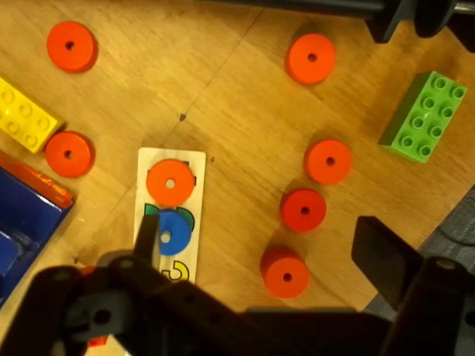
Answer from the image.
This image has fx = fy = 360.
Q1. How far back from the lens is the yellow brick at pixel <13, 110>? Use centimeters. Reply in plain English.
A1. The z-distance from the camera to the yellow brick at pixel <13, 110> is 27.0 centimeters.

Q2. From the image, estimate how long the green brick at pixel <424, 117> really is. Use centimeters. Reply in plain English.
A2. At full length, the green brick at pixel <424, 117> measures close to 6.3 centimeters.

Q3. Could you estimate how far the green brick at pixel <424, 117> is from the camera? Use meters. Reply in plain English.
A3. The green brick at pixel <424, 117> sits 0.276 meters from the camera.

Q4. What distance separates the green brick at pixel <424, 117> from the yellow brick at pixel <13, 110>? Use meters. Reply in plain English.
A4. Measured point to point, the green brick at pixel <424, 117> and the yellow brick at pixel <13, 110> are 0.309 meters apart.

